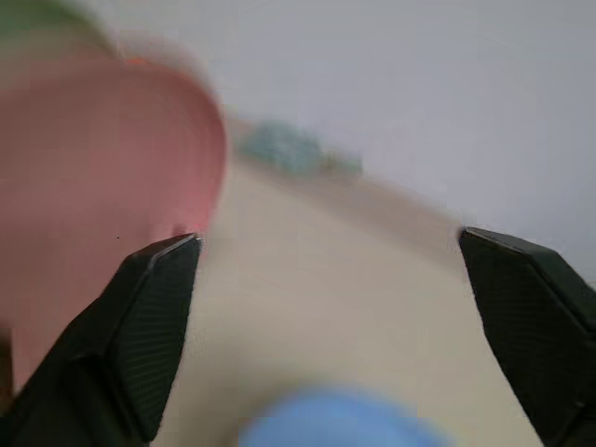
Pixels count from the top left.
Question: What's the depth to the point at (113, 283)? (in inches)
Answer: about 2.7in

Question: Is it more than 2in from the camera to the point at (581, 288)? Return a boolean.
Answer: true

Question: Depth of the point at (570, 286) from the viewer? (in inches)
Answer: about 2.6in

